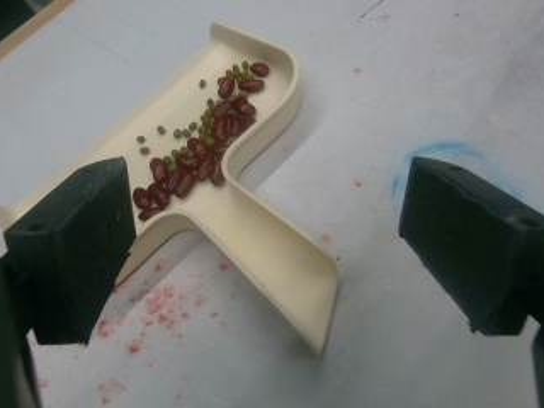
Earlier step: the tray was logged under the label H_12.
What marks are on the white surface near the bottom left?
There are scattered reddish-pink specks and smudges on it.
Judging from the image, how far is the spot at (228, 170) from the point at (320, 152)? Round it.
That's roughly 5 cm.
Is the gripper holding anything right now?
No, the gripper's jaws are open with nothing held between them.
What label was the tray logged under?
The tray was logged under the label H_12.
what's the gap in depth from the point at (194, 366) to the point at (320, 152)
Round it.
4 cm.
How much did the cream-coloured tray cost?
Can't tell from the photo.
